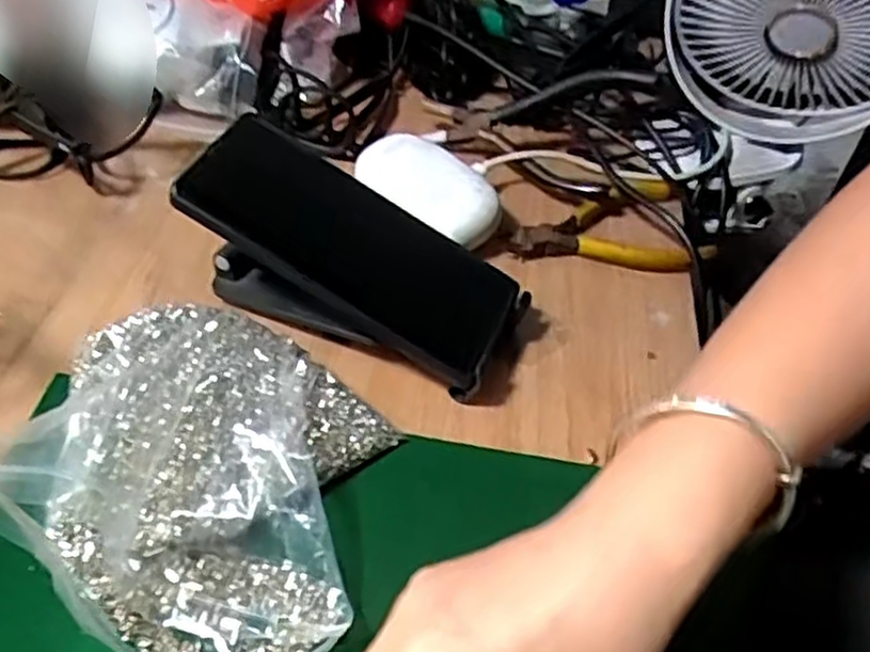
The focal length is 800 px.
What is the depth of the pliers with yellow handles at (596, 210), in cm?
46.4
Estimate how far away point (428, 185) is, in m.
0.445
